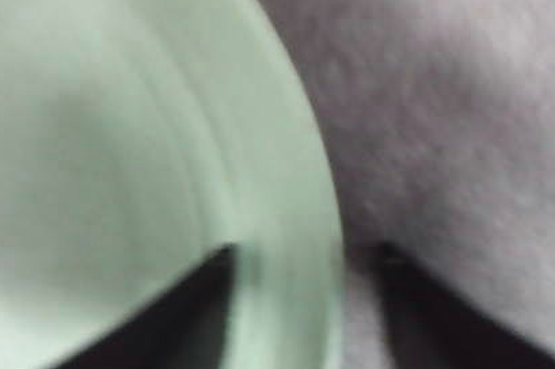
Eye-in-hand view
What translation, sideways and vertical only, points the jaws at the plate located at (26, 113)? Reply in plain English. It needs 6.4 centimetres to the left and 2.7 centimetres up.
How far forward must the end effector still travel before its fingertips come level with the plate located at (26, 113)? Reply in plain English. Something like 2.0 centimetres.
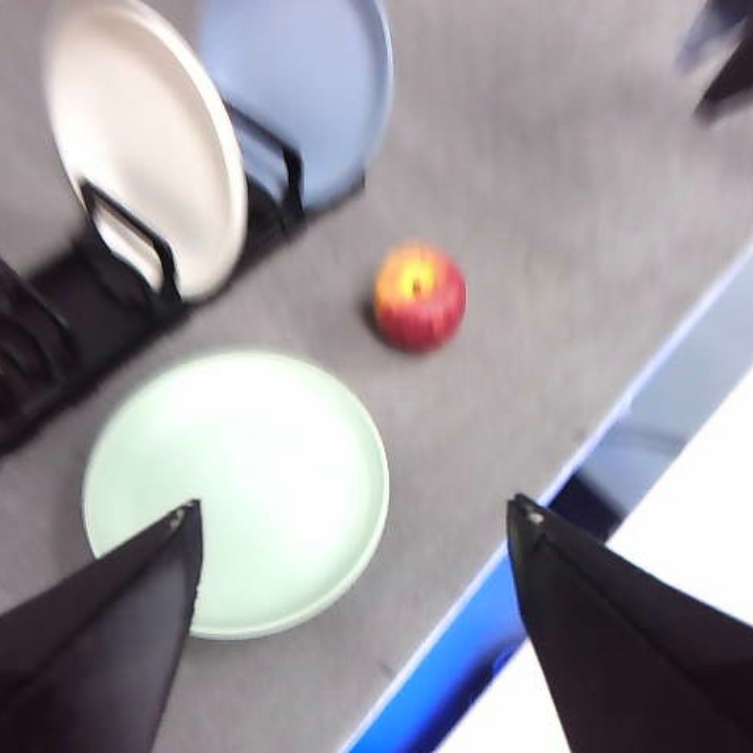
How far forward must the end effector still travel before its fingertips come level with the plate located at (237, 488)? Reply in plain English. Something like 32.4 centimetres.
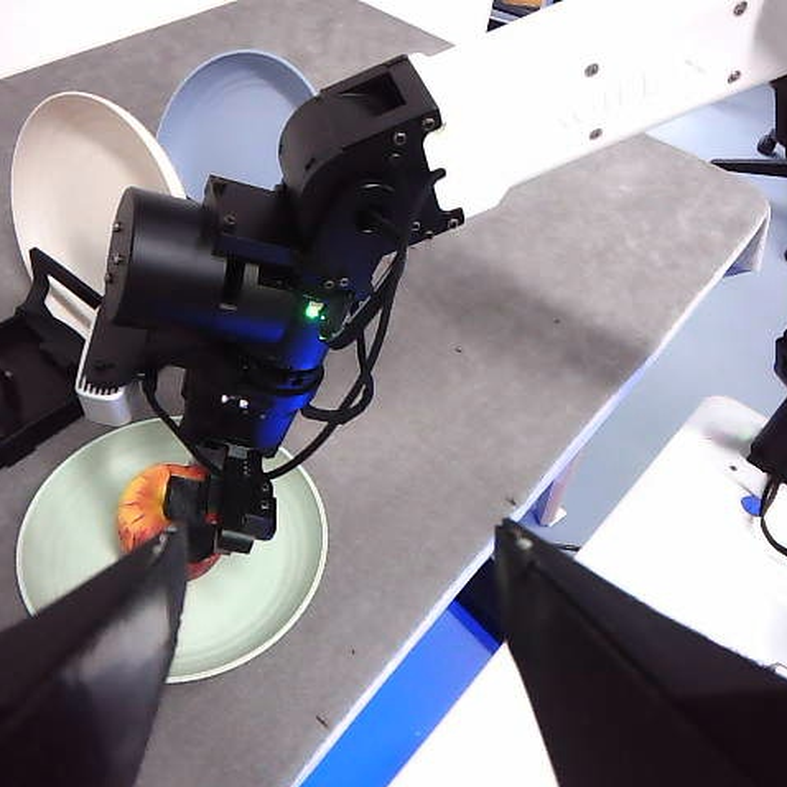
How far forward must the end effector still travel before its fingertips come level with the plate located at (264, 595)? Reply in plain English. Something like 30.6 centimetres.
